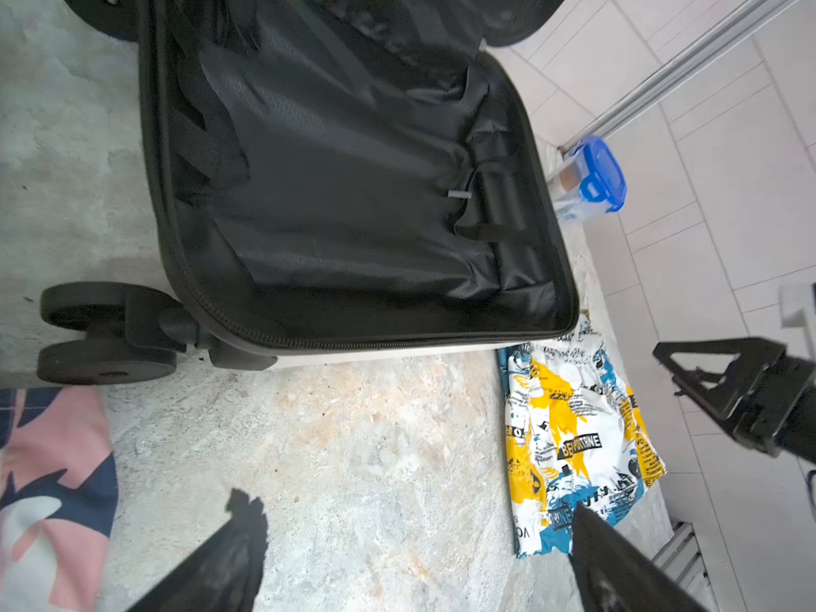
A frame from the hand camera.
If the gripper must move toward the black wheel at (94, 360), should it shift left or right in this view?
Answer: left
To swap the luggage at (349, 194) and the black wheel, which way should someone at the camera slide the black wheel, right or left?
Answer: right
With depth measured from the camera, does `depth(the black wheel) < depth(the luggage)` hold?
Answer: yes
